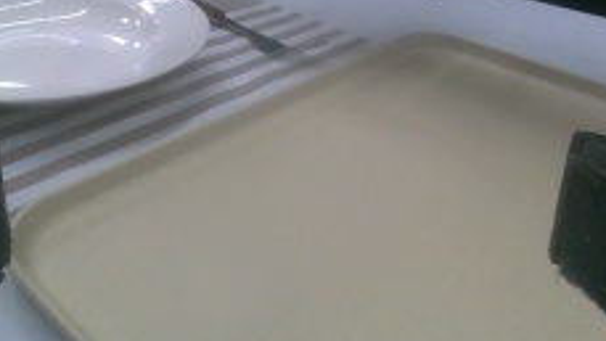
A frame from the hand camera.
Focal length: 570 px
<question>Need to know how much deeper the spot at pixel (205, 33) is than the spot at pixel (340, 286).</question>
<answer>Along the optical axis, the spot at pixel (205, 33) is offset behind the spot at pixel (340, 286) by 111 mm.</answer>
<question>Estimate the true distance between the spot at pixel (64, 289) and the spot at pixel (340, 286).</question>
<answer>The direct distance between the spot at pixel (64, 289) and the spot at pixel (340, 286) works out to 105 mm.</answer>
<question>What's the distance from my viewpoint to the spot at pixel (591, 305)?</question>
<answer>The distance from the camera to the spot at pixel (591, 305) comes out to 249 mm.</answer>
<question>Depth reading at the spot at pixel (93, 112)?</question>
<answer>In camera coordinates, the spot at pixel (93, 112) has a depth of 313 mm.</answer>
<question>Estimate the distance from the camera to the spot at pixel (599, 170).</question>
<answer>From where the picture was taken, the spot at pixel (599, 170) is about 86 mm away.</answer>
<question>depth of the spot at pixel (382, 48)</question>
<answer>The estimated depth of the spot at pixel (382, 48) from the camera is 423 mm.</answer>
